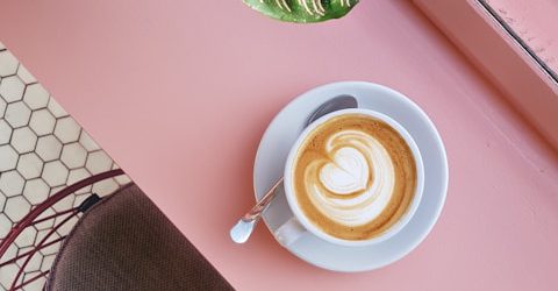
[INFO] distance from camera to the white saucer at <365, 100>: 91 cm
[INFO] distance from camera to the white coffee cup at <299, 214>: 86 cm
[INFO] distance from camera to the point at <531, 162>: 93 cm
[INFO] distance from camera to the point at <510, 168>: 93 cm
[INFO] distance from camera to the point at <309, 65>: 94 cm
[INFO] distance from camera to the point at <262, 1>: 88 cm
